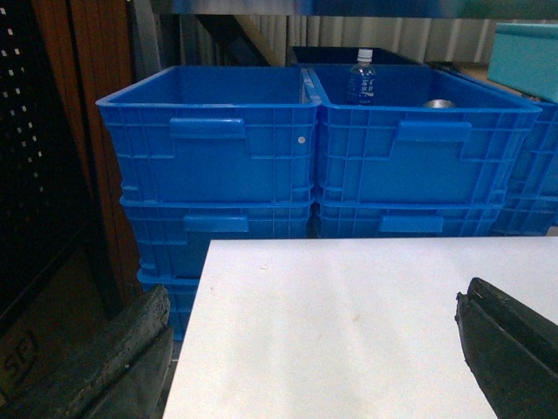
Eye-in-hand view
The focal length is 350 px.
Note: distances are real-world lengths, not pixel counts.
The distance from the point at (443, 280) to the point at (227, 277) is 30.4cm.
Relative to the camera, the point at (33, 253) is deeper than the point at (200, 389) by 45.5cm.
Comparing the point at (443, 280) with the point at (118, 87), the nearer to the camera is the point at (443, 280).
The segment joining the point at (188, 196) and the point at (33, 253) has a length of 50.7cm.
The range from the camera to the point at (9, 129) is 73.0cm.
